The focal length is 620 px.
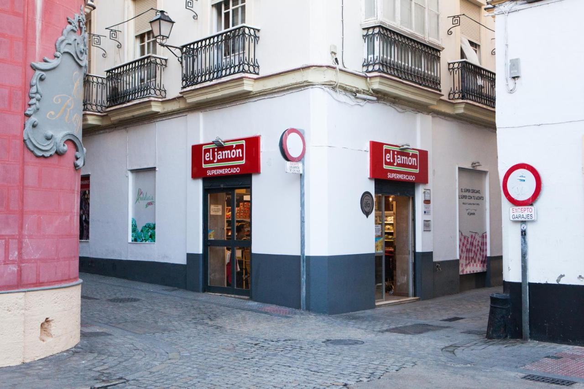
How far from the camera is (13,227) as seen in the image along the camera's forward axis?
758 centimetres

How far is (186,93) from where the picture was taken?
44.9 feet

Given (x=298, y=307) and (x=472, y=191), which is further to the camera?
(x=472, y=191)

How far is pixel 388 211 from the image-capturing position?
13938mm

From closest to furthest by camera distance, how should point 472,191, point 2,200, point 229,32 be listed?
1. point 2,200
2. point 229,32
3. point 472,191

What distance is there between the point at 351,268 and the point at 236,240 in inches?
108

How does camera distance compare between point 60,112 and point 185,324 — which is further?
point 185,324

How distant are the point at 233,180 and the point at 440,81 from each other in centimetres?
532

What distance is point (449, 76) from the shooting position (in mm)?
15195

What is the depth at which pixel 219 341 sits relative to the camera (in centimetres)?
908

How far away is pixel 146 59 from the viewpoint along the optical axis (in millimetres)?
14977

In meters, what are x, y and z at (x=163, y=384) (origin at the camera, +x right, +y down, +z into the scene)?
(-1.41, 2.08, 6.75)

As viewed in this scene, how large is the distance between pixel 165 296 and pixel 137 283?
206 centimetres

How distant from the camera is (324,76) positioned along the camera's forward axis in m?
11.8

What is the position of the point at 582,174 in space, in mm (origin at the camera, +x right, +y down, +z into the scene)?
(4014, -277, 8531)

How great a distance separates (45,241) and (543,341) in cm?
695

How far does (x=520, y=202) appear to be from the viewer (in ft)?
29.5

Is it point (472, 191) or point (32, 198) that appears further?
point (472, 191)

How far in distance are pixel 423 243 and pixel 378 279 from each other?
5.02 ft

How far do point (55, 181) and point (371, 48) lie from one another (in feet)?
23.6

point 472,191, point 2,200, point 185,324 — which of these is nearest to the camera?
point 2,200

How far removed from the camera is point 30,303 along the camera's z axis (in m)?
7.63

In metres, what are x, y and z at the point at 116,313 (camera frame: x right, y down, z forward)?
(-3.20, 2.17, 11.25)
